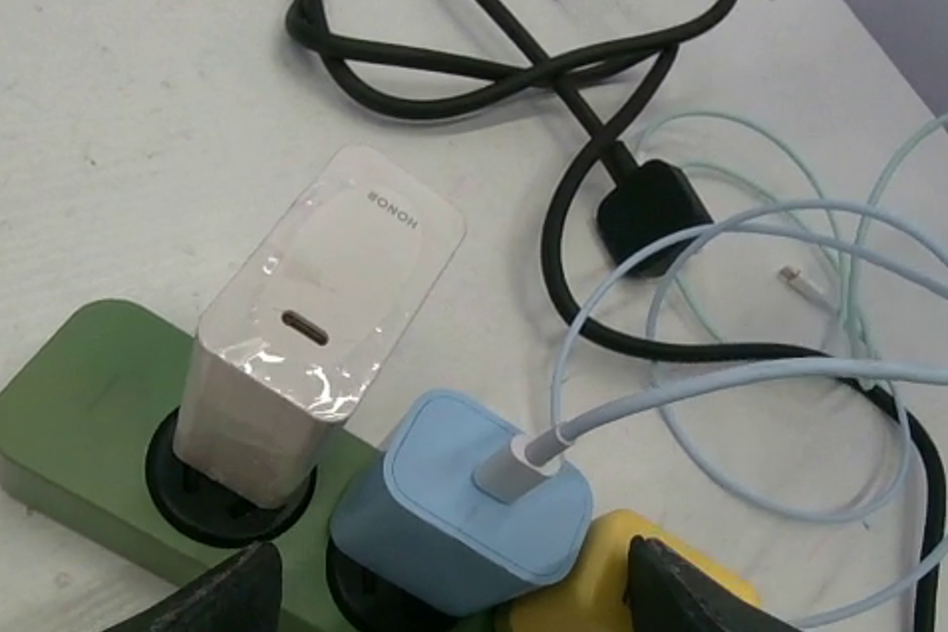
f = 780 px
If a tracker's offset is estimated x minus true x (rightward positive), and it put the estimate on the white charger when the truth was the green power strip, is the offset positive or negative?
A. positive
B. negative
A
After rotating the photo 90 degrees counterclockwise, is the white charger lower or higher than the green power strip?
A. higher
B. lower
A
